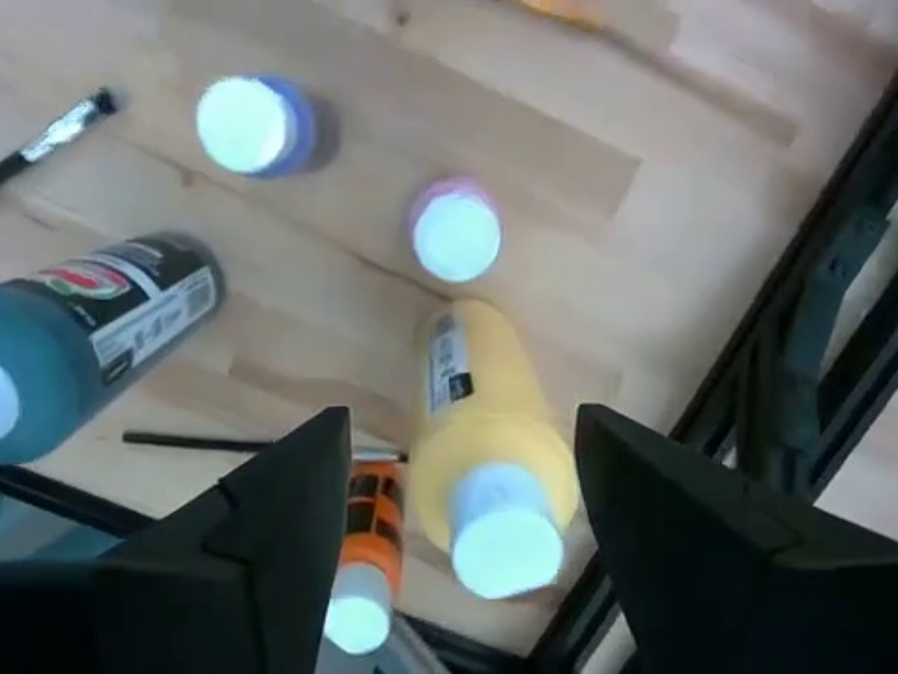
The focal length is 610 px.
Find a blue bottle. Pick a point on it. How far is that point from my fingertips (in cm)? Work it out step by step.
Where the fingertips would meet: at (477, 435), depth ≈ 10.9 cm
Blue bottle: at (25, 352), depth ≈ 16.0 cm
Ahead = object depth - fingertip depth = 16.0 - 10.9 = 5.1 cm
Right of the fingertips ≈ -11.6 cm
Down from the fingertips ≈ -1.3 cm
Straight-line distance = √(ahead² + right² + down²) = √(5.1² + (-11.6)² + (-1.3)²) = 12.7 cm
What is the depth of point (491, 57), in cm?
26.2
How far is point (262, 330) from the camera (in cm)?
30.0
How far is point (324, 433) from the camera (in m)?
0.09
